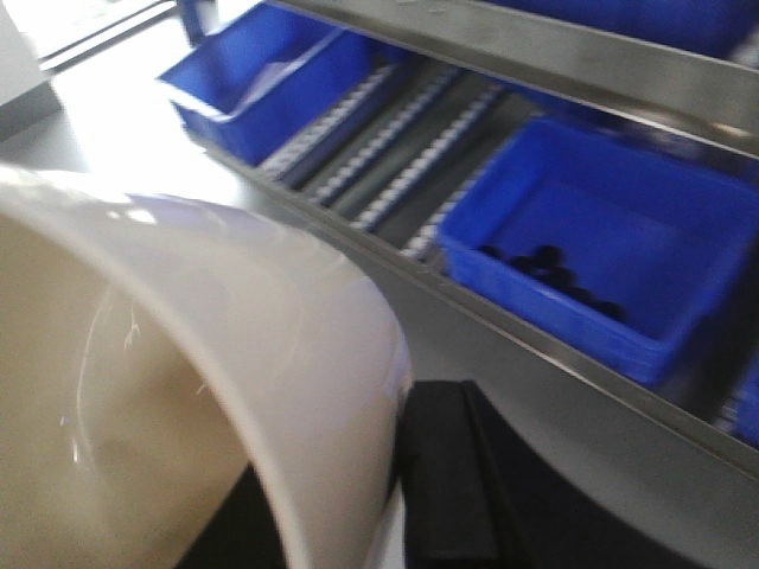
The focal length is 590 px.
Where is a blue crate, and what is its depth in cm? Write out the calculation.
Location: (655, 231)
Endpoints: (548, 330), (648, 151)
Size in the image = sqrt((648 - 548)^2 + (330 - 151)^2) = 205 px
Actual size ≈ 33.8 cm
Depth = focal length * actual size / size in the image = 590 * 33.8 / 205 = 97.3 cm
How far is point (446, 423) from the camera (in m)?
0.105
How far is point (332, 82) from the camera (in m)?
1.478
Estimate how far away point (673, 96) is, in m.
0.569
